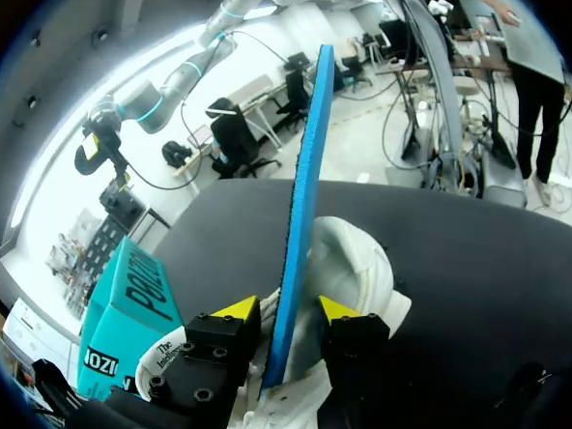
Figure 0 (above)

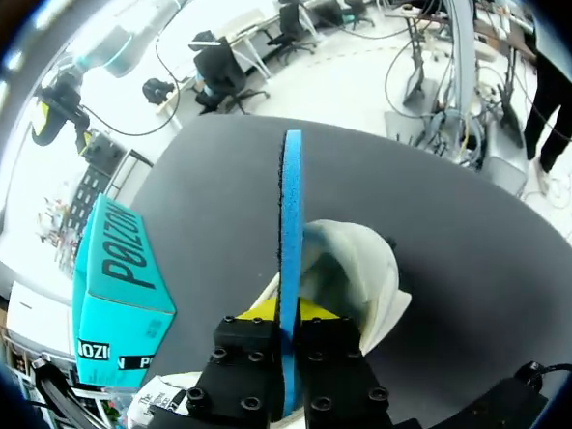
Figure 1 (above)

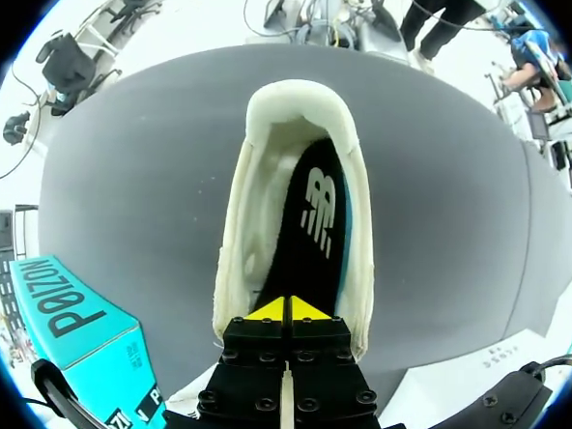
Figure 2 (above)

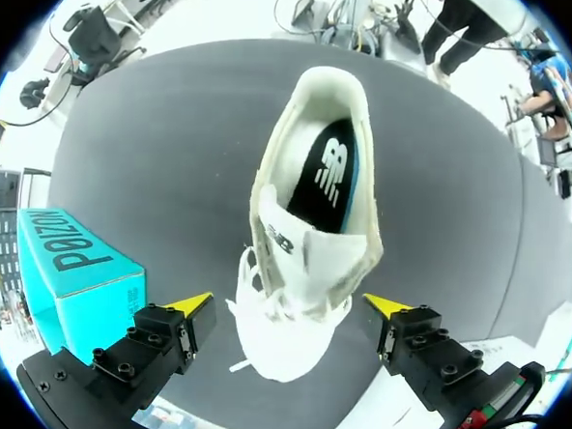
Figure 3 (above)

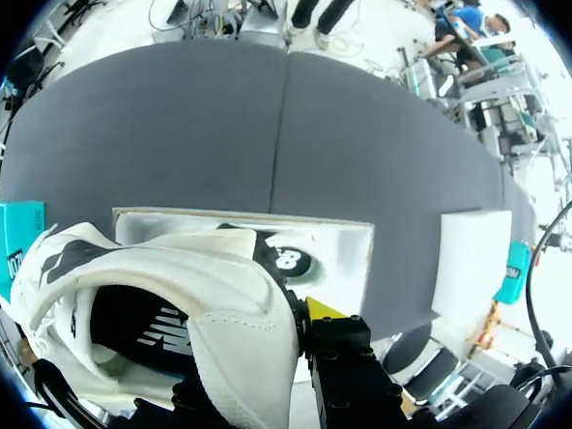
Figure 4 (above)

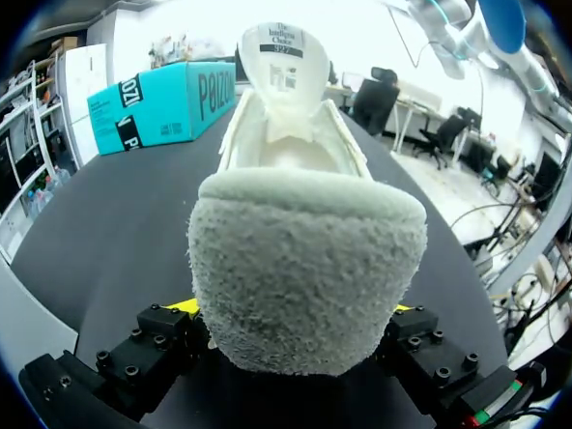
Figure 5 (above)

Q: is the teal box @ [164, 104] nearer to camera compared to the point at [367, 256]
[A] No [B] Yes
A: [A]
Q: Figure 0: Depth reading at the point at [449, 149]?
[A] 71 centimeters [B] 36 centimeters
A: [A]
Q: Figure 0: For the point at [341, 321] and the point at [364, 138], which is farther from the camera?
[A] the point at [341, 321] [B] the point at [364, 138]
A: [B]
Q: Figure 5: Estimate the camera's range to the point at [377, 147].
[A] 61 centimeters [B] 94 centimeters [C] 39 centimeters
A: [C]
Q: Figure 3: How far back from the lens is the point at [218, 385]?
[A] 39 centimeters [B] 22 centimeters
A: [B]
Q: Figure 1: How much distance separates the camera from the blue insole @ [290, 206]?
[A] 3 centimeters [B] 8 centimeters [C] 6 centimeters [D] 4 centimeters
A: [B]
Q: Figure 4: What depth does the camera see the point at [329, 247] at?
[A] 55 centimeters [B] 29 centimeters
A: [B]
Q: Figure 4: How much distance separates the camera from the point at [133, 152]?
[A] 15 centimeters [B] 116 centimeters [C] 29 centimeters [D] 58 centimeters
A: [C]
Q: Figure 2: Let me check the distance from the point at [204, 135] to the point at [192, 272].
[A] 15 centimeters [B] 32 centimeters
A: [A]
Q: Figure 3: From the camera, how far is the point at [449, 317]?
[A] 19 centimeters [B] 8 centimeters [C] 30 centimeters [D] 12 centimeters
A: [A]
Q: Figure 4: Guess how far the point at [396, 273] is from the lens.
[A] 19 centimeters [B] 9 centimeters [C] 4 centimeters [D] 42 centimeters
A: [D]
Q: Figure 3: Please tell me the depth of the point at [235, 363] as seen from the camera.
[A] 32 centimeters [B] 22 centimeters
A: [B]
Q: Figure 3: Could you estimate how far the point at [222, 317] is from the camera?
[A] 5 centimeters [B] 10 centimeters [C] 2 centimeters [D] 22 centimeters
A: [D]
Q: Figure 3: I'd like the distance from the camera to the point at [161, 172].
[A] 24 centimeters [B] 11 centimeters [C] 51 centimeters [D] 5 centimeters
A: [A]
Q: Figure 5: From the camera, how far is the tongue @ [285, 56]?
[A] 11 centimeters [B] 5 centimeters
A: [A]
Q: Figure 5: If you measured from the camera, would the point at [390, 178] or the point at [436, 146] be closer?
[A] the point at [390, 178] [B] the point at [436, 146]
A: [A]
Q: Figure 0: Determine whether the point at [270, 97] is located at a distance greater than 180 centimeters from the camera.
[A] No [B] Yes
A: [B]
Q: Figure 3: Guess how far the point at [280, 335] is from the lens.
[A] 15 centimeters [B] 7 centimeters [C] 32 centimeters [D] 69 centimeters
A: [A]
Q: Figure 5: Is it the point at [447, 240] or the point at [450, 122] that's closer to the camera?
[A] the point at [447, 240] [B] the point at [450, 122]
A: [A]
